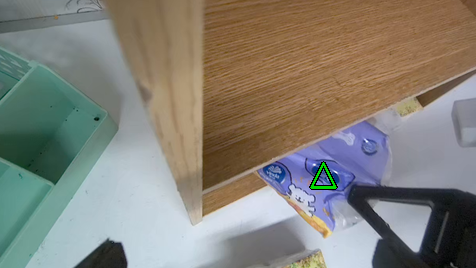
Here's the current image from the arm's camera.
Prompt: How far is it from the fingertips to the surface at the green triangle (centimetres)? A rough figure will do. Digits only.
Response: 17

